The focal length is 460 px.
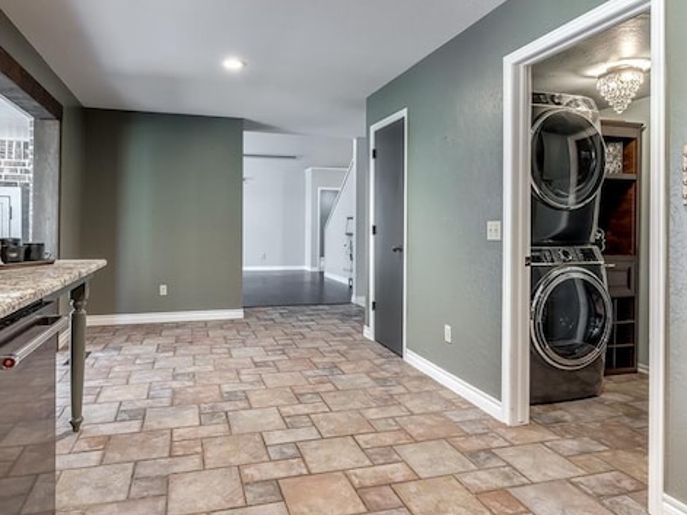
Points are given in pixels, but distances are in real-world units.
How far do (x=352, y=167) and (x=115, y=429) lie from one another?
17.9 ft

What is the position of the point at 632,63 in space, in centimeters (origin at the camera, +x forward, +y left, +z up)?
(305, -182, 124)

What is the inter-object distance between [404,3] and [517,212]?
1315 mm

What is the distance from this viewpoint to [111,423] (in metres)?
2.48

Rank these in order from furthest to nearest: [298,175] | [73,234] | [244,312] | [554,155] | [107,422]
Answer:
[298,175], [244,312], [73,234], [554,155], [107,422]

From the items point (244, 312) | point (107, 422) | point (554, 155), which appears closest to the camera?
point (107, 422)

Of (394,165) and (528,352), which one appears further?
(394,165)

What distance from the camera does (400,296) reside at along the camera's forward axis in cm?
395

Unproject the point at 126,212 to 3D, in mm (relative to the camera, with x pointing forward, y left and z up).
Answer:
(4858, 2375, 496)

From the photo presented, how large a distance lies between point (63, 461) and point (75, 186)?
315 cm

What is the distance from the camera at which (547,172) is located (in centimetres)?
297

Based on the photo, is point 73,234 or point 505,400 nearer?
point 505,400

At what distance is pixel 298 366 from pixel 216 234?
2.21m

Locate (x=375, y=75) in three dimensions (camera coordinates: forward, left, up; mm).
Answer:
(3800, -259, 1517)

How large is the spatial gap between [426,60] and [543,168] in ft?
3.88

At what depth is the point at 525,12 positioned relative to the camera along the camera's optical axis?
246 cm

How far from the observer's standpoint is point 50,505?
1.55 metres

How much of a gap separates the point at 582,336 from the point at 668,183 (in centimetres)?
158

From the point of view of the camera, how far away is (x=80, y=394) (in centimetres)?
237

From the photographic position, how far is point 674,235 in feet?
5.90

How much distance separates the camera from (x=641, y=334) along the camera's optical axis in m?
3.72

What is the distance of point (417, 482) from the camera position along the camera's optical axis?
81.7 inches

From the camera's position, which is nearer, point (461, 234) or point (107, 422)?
point (107, 422)
